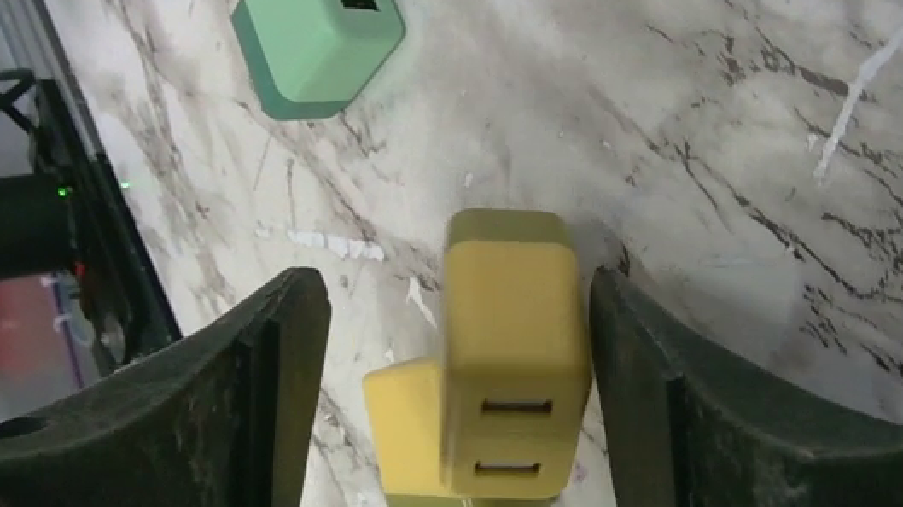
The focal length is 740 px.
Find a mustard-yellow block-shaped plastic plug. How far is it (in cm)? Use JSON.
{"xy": [516, 332], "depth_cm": 13.8}
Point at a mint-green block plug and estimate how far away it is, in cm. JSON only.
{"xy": [314, 19], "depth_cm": 19.6}
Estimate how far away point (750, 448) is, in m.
0.061
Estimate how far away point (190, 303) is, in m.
0.357
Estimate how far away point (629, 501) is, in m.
0.111
